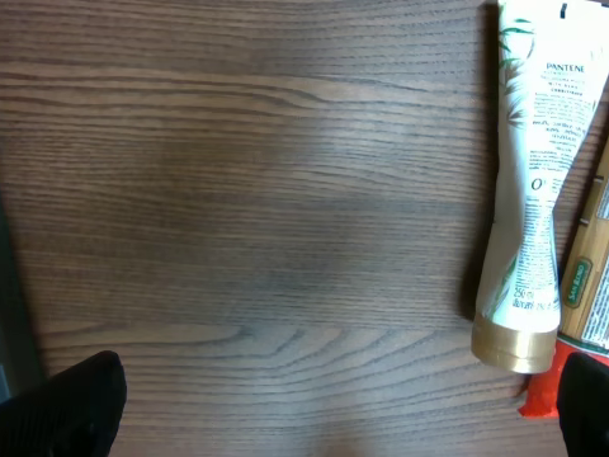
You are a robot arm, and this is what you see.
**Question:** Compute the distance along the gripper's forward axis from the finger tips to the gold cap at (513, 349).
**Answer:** 11.0 centimetres forward.

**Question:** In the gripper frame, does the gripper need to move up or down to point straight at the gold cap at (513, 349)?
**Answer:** Down.

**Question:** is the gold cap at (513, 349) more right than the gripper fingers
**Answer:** Yep.

